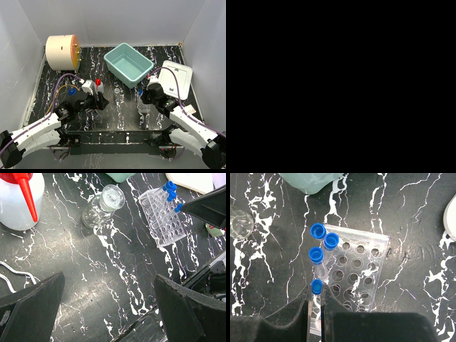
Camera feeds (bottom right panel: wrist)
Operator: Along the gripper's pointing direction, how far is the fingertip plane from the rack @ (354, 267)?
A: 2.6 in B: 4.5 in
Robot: A
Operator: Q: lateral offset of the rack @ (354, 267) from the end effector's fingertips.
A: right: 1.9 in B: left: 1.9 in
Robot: A
